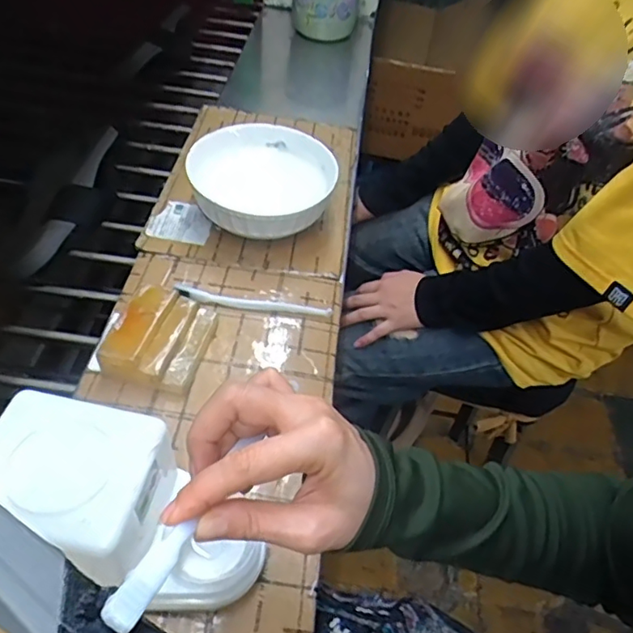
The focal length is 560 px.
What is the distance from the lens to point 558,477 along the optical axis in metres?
0.381

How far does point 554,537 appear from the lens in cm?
34.6

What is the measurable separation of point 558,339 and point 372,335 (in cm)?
23.4

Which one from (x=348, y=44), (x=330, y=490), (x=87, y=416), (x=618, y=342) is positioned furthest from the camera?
(x=348, y=44)

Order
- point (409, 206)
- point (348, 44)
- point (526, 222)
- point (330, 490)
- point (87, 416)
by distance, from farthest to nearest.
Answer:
point (348, 44), point (409, 206), point (526, 222), point (87, 416), point (330, 490)

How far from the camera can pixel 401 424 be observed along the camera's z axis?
114.0cm

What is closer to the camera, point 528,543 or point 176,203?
point 528,543

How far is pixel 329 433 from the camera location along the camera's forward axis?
10.20 inches

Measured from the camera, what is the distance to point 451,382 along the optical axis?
0.781 meters

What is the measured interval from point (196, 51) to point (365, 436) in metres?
1.106

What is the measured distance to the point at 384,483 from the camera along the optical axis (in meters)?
0.279

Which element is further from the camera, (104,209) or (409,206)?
(409,206)

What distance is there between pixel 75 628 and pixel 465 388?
0.677 metres

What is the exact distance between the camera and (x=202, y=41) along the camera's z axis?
118.4 cm

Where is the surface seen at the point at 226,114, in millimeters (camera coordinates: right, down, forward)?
(-142, -318, 882)

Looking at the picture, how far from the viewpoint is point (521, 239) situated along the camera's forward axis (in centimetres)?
67.8

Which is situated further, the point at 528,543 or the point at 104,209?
the point at 104,209

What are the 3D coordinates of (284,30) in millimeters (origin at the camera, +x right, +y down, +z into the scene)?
(-69, -619, 1211)

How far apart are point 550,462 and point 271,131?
3.769 feet

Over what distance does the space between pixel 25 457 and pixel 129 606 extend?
18.7cm

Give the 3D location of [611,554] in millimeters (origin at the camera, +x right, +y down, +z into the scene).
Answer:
(189, 152, 359)

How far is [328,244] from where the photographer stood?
70.0cm

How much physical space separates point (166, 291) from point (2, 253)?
2.380 feet
